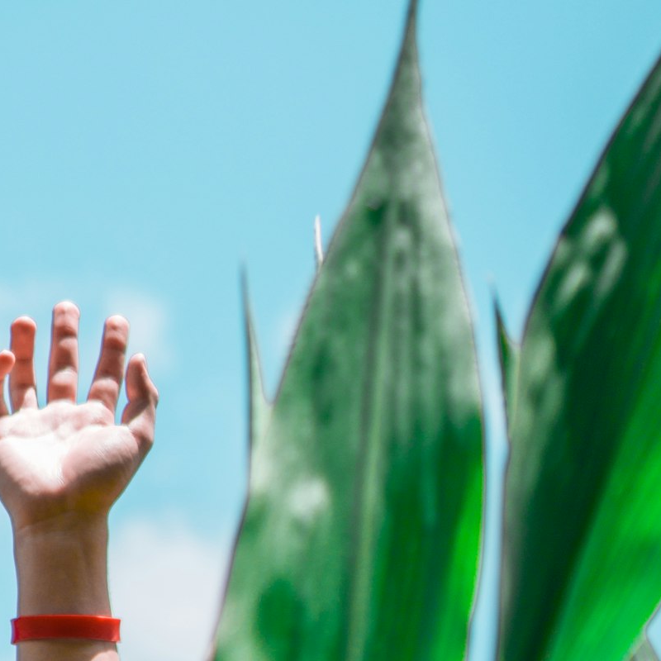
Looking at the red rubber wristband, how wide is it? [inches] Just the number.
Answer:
0.5
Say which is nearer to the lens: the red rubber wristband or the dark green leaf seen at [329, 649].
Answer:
dark green leaf
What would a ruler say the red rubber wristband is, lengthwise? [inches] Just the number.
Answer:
2.6
